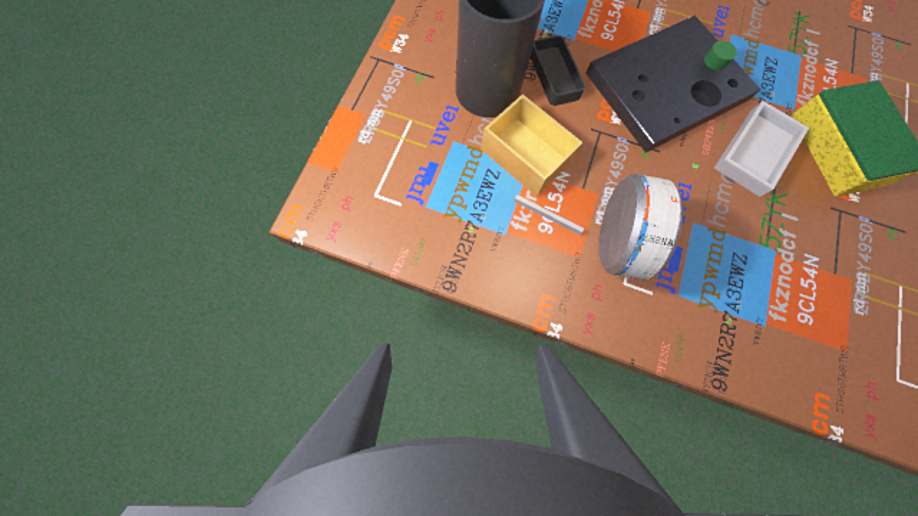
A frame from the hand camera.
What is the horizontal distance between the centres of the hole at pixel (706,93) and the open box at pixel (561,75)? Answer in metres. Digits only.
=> 0.153
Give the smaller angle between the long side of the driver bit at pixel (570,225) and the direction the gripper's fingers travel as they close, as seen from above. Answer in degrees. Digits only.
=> 28
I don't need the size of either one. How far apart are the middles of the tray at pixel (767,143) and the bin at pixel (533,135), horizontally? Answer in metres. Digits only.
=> 0.237
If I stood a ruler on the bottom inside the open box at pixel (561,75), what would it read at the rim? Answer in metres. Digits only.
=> 0.014
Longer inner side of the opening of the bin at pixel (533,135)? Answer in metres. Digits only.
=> 0.069
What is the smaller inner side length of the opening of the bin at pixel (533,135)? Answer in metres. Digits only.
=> 0.048
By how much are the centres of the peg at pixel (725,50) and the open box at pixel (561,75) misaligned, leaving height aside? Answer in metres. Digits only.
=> 0.168
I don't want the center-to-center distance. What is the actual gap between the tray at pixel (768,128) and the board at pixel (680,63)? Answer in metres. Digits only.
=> 0.011
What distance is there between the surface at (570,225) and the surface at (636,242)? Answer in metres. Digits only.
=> 0.082
